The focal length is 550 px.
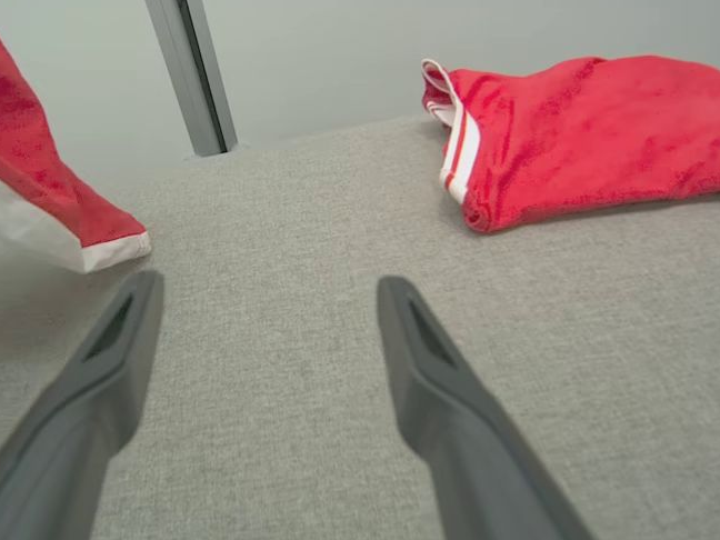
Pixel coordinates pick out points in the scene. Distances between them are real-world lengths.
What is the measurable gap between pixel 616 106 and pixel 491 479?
34.4 centimetres

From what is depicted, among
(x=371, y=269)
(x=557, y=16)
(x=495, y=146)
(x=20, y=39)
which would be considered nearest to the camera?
(x=371, y=269)

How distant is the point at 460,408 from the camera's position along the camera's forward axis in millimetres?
82

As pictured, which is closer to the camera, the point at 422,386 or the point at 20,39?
the point at 422,386

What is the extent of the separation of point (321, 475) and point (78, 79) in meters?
0.656

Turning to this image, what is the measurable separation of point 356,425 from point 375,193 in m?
0.175

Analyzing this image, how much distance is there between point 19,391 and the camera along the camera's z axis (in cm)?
24.3

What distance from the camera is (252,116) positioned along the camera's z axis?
28.54 inches

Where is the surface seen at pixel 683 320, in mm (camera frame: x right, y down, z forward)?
(137, 21, 253)

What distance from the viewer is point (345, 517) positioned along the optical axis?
0.193 m

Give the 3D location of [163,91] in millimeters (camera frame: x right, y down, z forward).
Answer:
(-257, -237, 683)

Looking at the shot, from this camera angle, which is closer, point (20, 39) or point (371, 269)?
point (371, 269)

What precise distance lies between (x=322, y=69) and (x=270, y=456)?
0.594m

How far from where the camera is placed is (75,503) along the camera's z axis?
0.062m

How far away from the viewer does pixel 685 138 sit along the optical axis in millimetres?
331

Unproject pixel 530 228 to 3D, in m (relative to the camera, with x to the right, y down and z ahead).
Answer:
(0.090, -0.023, 0.309)

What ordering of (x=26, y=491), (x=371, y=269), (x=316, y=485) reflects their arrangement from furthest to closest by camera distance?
(x=371, y=269)
(x=316, y=485)
(x=26, y=491)

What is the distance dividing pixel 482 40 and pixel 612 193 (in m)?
0.475

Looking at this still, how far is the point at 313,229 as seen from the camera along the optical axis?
328 millimetres

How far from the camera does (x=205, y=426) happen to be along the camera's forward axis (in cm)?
22.2

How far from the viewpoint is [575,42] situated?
0.727 metres

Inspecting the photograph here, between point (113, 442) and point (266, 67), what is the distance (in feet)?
2.239
